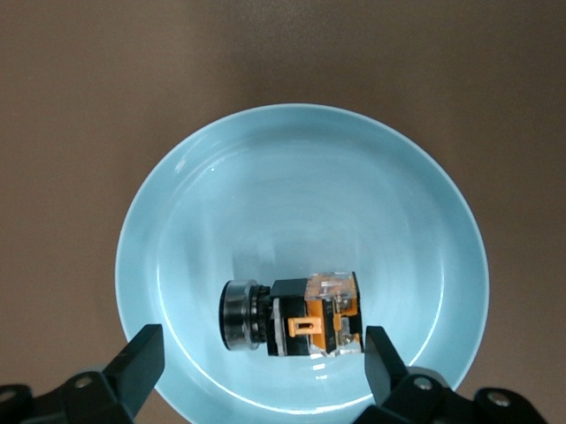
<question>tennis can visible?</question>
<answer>no</answer>
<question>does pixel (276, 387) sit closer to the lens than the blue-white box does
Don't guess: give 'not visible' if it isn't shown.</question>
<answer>not visible</answer>
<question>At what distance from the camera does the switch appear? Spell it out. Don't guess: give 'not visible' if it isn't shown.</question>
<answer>fifteen centimetres</answer>
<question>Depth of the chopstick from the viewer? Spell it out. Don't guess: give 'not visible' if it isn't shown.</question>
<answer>not visible</answer>
